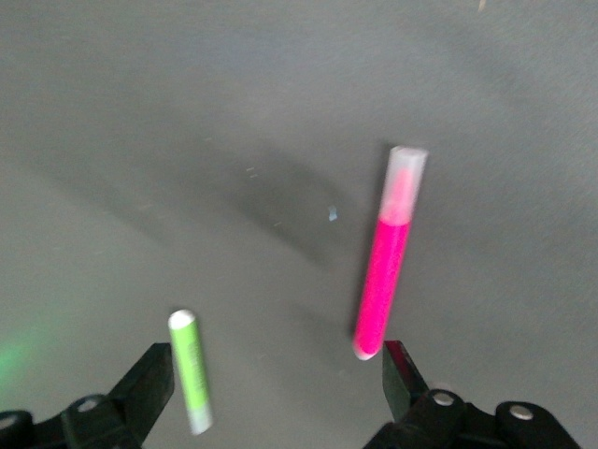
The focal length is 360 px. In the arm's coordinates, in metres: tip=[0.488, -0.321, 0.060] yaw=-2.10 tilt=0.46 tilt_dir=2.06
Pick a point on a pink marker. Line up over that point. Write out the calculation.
Pink marker: at (407, 161)
Where the gripper would land: (312, 280)
Gap right in the picture ~ 0.048 m
Gap up in the picture ~ 0.080 m
Picture right, in the arm's axes = (cos(yaw), sin(yaw)) = (cos(-2.10), sin(-2.10)) = (-0.505, -0.863)
Picture up, in the arm's axes = (-sin(yaw), cos(yaw)) = (0.863, -0.505)
Move = gap right * picture right + gap up * picture up = 0.048 * (-0.505, -0.863) + 0.080 * (0.863, -0.505) = (0.045, -0.082) m
Goal = tip + move = (0.488, -0.321) + (0.045, -0.082) = (0.533, -0.403) m
Distance to move = sqrt(0.045**2 + (-0.082)**2) = 0.094 m
Lined up before the move (within 0.02 m)? 0.094 >= 0.02, so no
